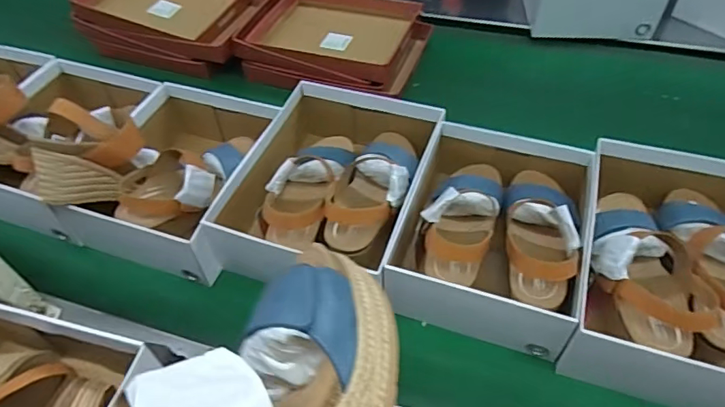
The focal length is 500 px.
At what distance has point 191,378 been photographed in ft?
0.687

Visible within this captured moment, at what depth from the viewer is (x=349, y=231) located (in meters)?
0.629

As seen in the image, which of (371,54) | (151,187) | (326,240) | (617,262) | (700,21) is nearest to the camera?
(617,262)

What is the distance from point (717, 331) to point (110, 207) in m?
0.730

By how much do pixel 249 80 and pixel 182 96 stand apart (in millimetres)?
166

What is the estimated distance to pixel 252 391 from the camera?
0.695ft

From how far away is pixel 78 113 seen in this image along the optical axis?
619 mm

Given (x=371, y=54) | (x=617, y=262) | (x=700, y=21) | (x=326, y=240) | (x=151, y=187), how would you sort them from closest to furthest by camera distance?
(x=617, y=262)
(x=326, y=240)
(x=151, y=187)
(x=371, y=54)
(x=700, y=21)

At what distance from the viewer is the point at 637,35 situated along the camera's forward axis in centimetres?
100.2

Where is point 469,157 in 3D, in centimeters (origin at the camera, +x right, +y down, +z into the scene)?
(16.0, -6.9, 75.0)

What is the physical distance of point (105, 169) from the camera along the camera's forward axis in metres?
0.639

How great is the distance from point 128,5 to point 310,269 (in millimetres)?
960

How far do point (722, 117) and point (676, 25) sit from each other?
0.343m

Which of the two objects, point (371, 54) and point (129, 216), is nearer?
point (129, 216)

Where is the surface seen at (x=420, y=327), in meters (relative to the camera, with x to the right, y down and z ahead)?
(0.075, 0.160, 0.642)

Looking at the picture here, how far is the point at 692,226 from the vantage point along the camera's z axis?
62.6 centimetres

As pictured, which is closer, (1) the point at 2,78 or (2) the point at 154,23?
(1) the point at 2,78

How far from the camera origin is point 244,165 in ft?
2.252

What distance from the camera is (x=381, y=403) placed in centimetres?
24.8

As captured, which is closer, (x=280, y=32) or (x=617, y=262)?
(x=617, y=262)

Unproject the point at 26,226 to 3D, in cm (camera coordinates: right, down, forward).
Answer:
(-44.4, 3.0, 66.0)

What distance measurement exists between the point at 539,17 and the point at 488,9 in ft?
1.054

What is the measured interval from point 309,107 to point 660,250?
0.558m
